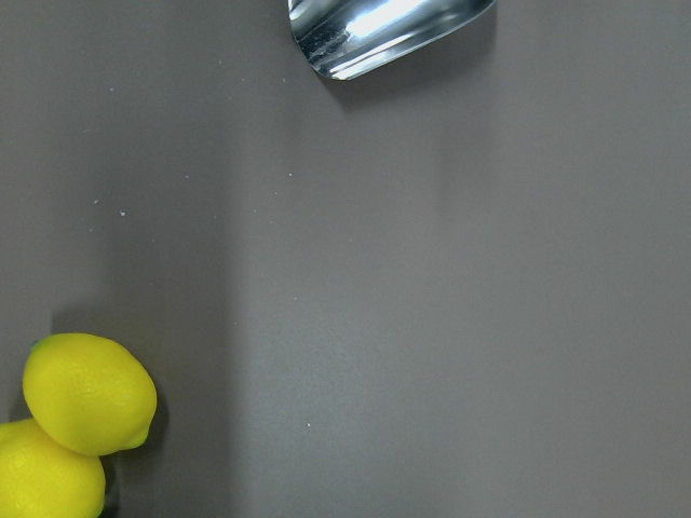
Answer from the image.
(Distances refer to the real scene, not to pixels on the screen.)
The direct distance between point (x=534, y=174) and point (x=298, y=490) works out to 0.28 metres.
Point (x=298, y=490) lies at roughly 0.37 metres from the camera.
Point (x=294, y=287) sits 0.35 metres from the camera.
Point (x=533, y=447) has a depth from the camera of 0.37 metres.
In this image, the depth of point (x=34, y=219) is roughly 0.34 metres.
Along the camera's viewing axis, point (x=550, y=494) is 0.37 metres out.
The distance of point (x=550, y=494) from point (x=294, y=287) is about 0.25 metres.
